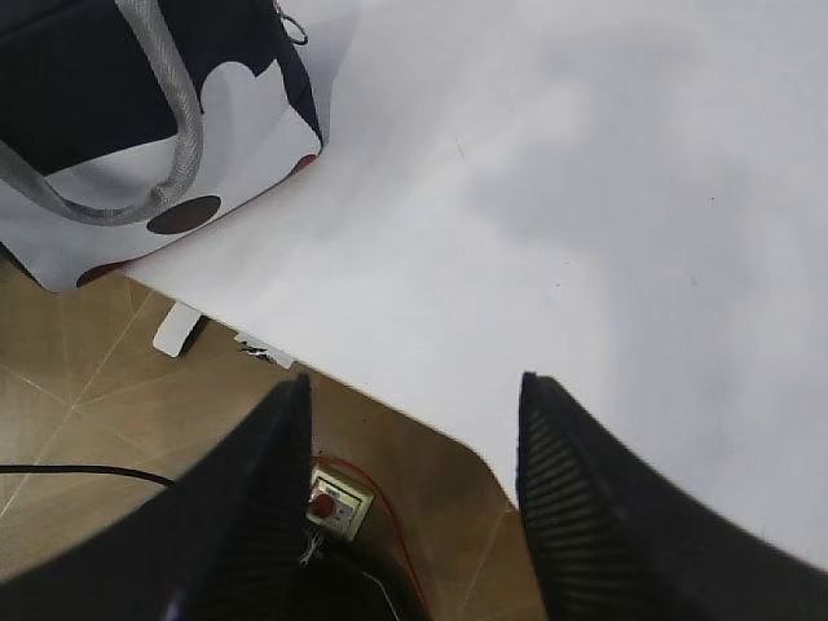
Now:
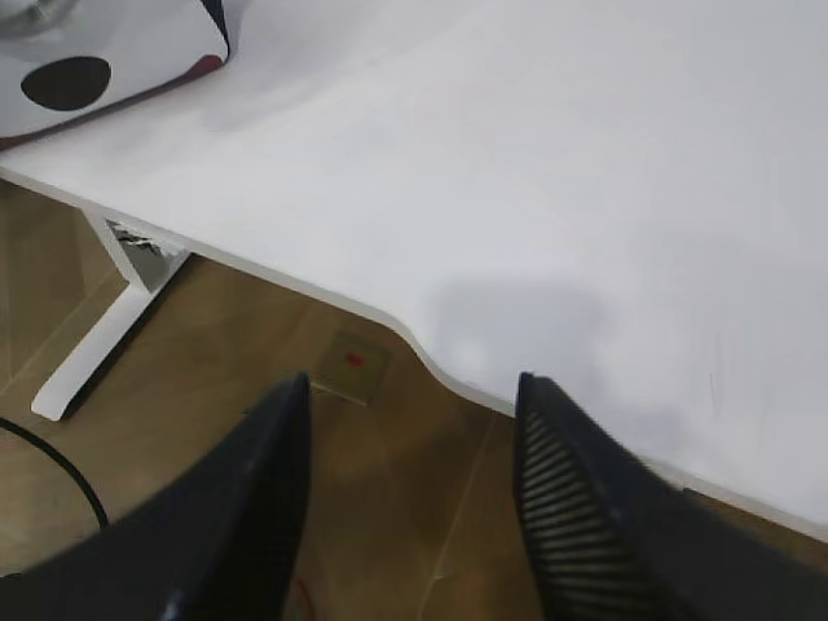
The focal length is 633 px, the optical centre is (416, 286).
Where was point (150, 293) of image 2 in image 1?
hidden
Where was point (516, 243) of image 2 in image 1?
[590, 374]
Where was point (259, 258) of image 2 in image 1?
[359, 384]
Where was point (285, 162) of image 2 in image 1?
[377, 276]
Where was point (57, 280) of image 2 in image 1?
hidden
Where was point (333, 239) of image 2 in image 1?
[422, 366]
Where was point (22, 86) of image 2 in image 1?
[148, 226]
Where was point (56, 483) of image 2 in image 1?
[180, 409]
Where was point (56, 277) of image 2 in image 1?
hidden
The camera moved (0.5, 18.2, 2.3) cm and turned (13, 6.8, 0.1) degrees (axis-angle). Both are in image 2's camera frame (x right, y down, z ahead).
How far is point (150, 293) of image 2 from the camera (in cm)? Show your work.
Same point in image 1: hidden, so can't triangulate
Estimated depth ~ 132.8 cm
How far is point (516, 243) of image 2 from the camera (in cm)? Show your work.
Same point in image 1: (590, 374)
Lens distortion: small
With the camera's turn undone = (590, 374) rotated by (-13, -6.8, -0.1) degrees = (519, 523)
Disparity in y = 523 - 243 = 280 px
Pixels from centre = 523 - 286 = 237 px
Depth = (focal length * move down - pixels from centre * move ahead) / disparity = (633 * 18.2 - 237 * 2.3) / 280 = (11520.6 - 545.1) / 280 = 10975.5 / 280 = 39.2 cm
